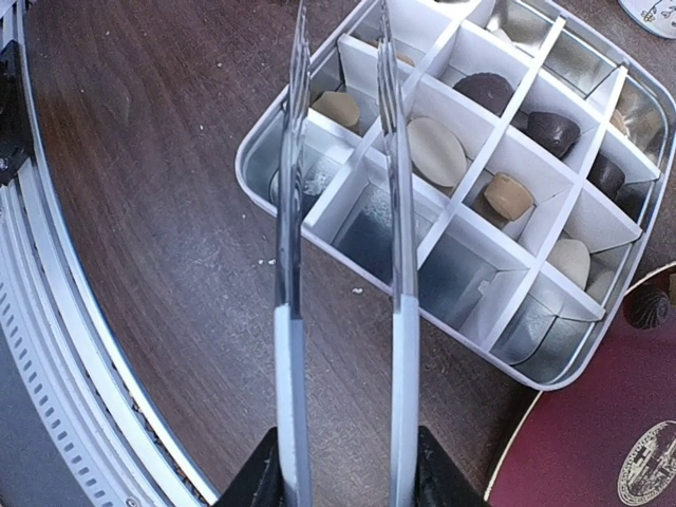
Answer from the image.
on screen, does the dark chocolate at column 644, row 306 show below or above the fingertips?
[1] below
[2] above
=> [2] above
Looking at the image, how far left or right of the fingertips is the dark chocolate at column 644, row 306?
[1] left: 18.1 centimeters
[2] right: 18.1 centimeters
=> [2] right: 18.1 centimeters
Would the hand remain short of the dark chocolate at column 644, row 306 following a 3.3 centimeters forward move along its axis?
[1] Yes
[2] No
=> [1] Yes
